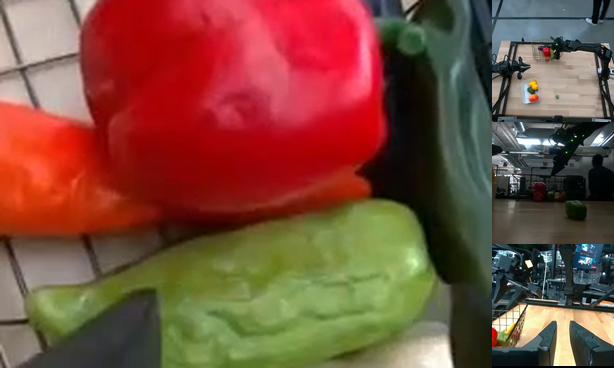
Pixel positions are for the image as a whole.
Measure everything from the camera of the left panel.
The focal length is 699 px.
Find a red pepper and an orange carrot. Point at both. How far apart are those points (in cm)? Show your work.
Red pepper: at (234, 58), depth ~ 17.4 cm
Orange carrot: at (30, 174), depth ~ 20.8 cm
Gap in the image plane ~ 6.6 cm
Depth gap = 20.8 - 17.4 = 3.4 cm
Distance = sqrt(gap in the image plane**2 + depth gap**2) = sqrt(6.6**2 + 3.4**2) = 7.4 cm
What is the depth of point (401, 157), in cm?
23.5
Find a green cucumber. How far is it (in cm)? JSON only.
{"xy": [234, 298], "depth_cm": 20.6}
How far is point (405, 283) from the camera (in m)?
0.217
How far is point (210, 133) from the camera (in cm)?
17.5
